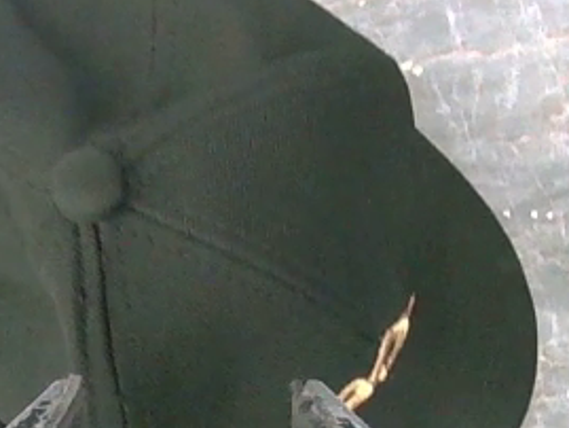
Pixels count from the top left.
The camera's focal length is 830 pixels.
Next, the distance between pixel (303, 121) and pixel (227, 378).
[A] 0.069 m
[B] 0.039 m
[A] 0.069 m
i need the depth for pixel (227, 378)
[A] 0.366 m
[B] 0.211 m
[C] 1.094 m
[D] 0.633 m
[B] 0.211 m
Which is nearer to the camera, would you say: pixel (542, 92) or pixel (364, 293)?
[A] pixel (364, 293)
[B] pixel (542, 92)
[A] pixel (364, 293)
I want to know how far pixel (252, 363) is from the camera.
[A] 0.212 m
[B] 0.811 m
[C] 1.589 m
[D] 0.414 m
[A] 0.212 m
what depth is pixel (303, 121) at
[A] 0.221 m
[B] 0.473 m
[A] 0.221 m
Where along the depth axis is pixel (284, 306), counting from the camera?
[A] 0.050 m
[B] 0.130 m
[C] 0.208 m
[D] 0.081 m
[C] 0.208 m
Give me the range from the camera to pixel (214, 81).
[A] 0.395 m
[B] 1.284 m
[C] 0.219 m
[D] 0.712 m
[C] 0.219 m
